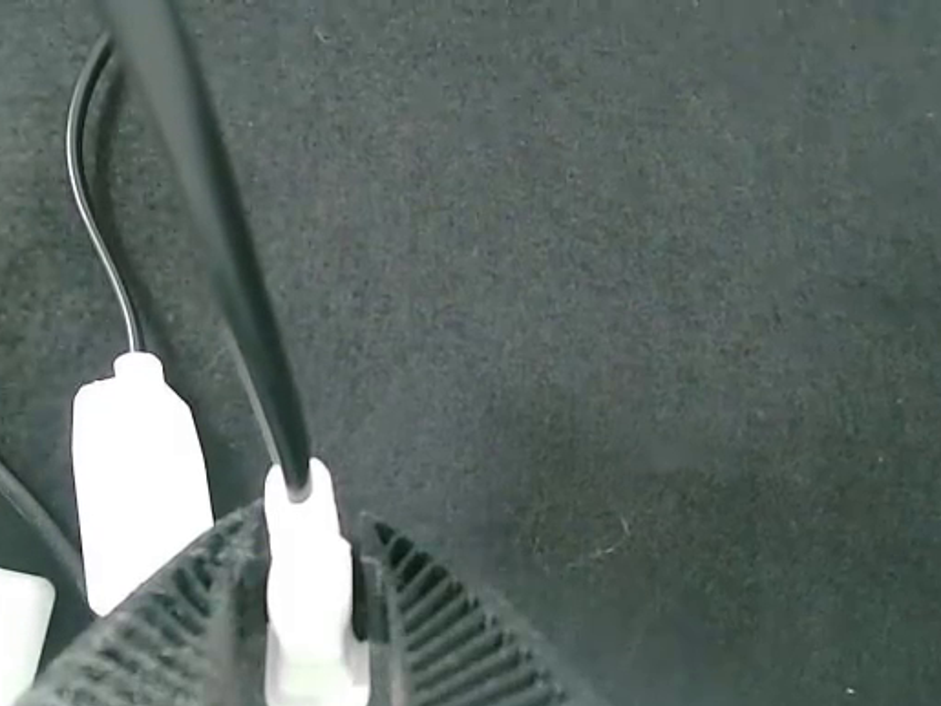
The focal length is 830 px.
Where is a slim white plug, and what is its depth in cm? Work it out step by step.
Position in the image: (309, 633)
Opposite edges: (267, 590), (351, 590)
Span in the image = 351 - 267 = 84 px
Real span ≈ 1.2 cm
Distance = focal length · real span / span in the image = 830 · 1.2 / 84 = 11.9 cm
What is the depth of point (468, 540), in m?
0.182
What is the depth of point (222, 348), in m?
0.195
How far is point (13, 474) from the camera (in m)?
0.191
